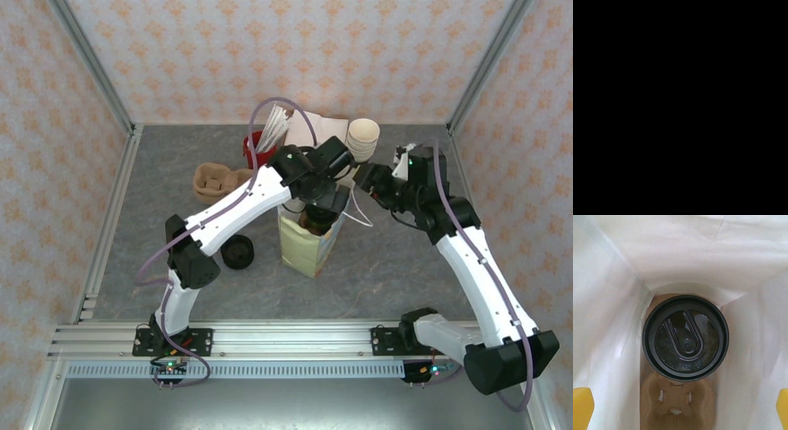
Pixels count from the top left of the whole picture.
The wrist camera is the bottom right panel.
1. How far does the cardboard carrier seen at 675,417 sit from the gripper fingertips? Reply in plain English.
Distance from the claw tips to the cardboard carrier seen at 675,417 is estimated at 23.2 cm.
